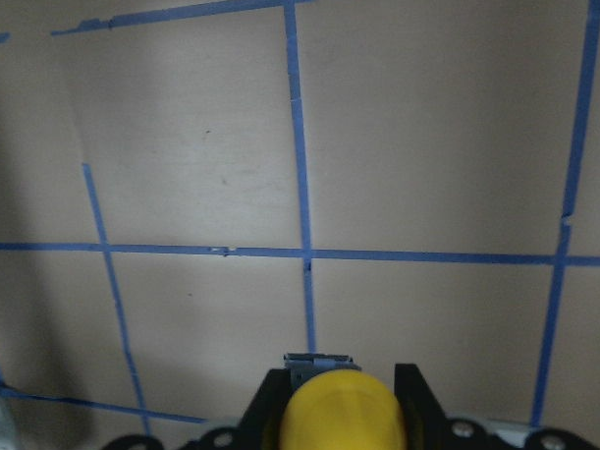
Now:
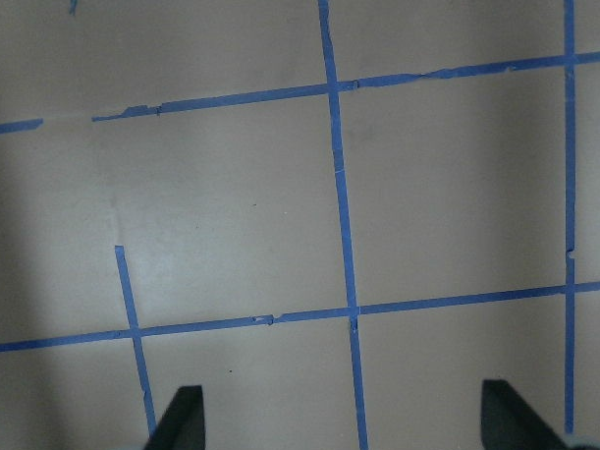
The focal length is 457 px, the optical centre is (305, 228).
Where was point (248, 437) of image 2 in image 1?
[209, 358]
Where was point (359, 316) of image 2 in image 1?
[313, 260]
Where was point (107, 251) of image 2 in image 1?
[75, 168]
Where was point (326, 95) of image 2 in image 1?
[281, 8]
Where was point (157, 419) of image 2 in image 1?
[128, 326]
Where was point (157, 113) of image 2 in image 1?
[109, 27]
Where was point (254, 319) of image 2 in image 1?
[211, 249]
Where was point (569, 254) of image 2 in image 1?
[564, 220]
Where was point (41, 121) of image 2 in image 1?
[8, 35]
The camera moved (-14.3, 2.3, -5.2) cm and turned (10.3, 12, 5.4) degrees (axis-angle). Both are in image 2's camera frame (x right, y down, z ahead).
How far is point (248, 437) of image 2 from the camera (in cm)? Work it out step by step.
Match in image 1: (209, 358)
Lens distortion: small
Without the rotation = (209, 358) rotated by (-10.3, -12, -5.4) degrees = (110, 481)
Shift in x = 110 - 248 = -138 px
Pixels from centre = 110 - 305 = -195 px
Depth = (focal length * move right - pixels from centre * move ahead) / shift = (457 * (-14.3) - (-195) * (-5.2)) / (-138) = (-6535.1 - 1014) / (-138) = -7549.1 / (-138) = 54.7 cm
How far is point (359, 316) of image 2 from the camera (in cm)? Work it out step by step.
Match in image 1: (313, 260)
Lens distortion: small
Without the rotation = (313, 260) rotated by (-10.3, -12, -5.4) degrees = (222, 350)
Shift in x = 222 - 359 = -137 px
Pixels from centre = 222 - 305 = -83 px
Depth = (focal length * move right - pixels from centre * move ahead) / shift = (457 * (-14.3) - (-83) * (-5.2)) / (-137) = (-6535.1 - 431.6) / (-137) = -6966.7 / (-137) = 50.9 cm
